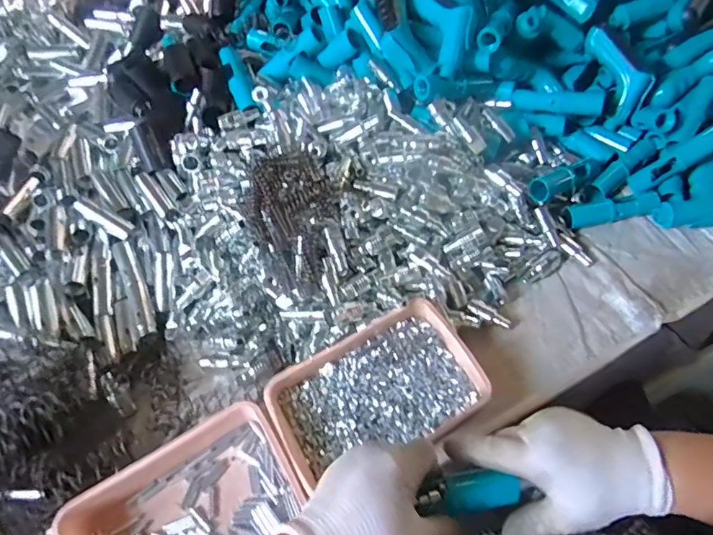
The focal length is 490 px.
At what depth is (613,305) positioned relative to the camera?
1.798 ft

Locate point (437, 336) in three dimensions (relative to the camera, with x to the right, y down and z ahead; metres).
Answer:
(0.091, 0.077, 0.537)

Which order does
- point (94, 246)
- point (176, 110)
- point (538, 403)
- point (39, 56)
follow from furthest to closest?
point (39, 56)
point (176, 110)
point (94, 246)
point (538, 403)

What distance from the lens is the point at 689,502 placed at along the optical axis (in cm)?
35.8

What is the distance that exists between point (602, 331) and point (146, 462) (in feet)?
1.641

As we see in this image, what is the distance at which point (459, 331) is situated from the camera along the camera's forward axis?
0.550 metres

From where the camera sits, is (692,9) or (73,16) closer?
(692,9)

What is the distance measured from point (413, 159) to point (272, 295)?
229 millimetres

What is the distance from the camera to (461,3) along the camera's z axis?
24.29 inches

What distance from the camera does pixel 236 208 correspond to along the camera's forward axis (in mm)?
587

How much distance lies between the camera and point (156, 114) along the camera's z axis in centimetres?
72.8

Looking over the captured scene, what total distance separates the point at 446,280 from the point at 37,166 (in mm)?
562

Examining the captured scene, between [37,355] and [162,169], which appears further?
[162,169]

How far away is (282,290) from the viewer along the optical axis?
1.819ft

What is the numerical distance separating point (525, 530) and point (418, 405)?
0.547ft

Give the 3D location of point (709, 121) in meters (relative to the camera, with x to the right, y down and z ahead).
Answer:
(0.498, -0.206, 0.641)

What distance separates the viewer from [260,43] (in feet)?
2.475

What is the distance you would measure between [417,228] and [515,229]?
0.138 metres

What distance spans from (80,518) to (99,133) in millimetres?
488

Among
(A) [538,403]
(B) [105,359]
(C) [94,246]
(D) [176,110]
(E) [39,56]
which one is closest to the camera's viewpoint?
(A) [538,403]

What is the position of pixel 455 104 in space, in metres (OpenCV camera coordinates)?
(0.134, -0.219, 0.644)

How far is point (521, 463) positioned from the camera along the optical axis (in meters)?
0.353

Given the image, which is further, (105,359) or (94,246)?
(94,246)
